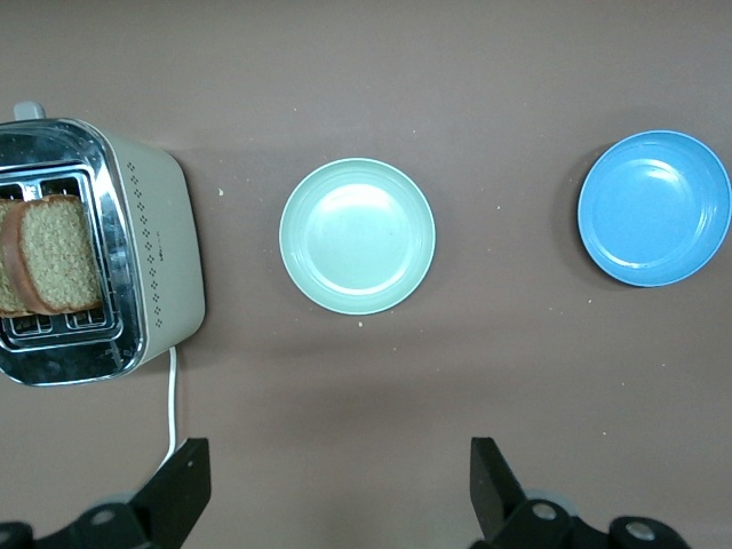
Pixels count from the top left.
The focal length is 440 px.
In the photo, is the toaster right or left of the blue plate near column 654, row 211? Left.
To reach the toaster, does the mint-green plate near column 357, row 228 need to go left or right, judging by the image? Left.
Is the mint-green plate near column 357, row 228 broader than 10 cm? Yes.
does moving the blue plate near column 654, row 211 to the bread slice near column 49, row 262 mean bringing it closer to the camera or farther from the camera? Closer.
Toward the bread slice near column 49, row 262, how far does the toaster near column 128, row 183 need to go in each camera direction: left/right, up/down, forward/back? Left by 4.7 cm, down by 7.8 cm, back by 4.2 cm.
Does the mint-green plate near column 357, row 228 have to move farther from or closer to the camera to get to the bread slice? Closer.
